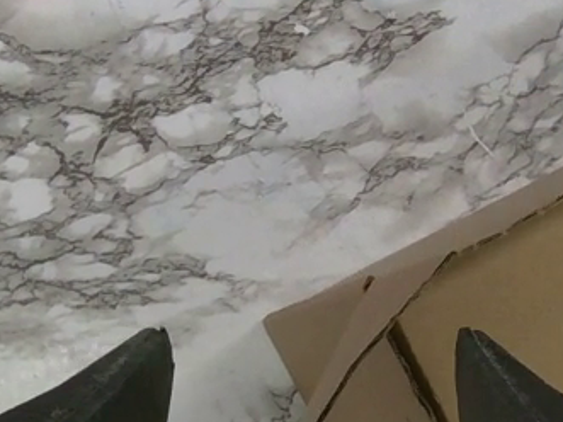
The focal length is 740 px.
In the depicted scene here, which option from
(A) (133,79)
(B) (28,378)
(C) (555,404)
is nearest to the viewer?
(C) (555,404)

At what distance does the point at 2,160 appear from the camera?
1.239 ft

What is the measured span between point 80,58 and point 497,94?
234 millimetres

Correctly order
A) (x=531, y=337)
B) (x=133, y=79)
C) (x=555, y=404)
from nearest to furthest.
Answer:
(x=555, y=404) → (x=531, y=337) → (x=133, y=79)

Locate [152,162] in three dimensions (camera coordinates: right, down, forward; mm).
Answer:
(-65, -24, 389)

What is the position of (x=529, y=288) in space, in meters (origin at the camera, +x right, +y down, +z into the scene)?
(0.072, 0.023, 0.208)

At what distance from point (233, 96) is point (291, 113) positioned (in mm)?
32

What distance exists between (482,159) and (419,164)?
0.04 m

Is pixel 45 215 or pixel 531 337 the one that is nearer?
pixel 531 337

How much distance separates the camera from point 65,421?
9.7 cm

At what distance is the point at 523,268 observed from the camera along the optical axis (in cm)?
20.9

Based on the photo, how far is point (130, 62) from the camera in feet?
1.31

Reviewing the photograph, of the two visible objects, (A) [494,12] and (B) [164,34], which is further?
(A) [494,12]

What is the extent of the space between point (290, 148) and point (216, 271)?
7.8cm

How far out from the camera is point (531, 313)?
20.7 centimetres

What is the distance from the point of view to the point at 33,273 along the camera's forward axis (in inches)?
14.47

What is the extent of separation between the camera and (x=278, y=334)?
36.2 centimetres

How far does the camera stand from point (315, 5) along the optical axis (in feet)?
1.39

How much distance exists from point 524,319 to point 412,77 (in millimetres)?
243

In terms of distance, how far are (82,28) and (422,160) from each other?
195 millimetres

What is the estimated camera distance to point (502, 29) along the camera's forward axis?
44.2 centimetres

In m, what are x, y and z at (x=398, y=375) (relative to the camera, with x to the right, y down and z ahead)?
(0.034, 0.047, 0.205)

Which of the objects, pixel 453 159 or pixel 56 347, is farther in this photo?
pixel 453 159
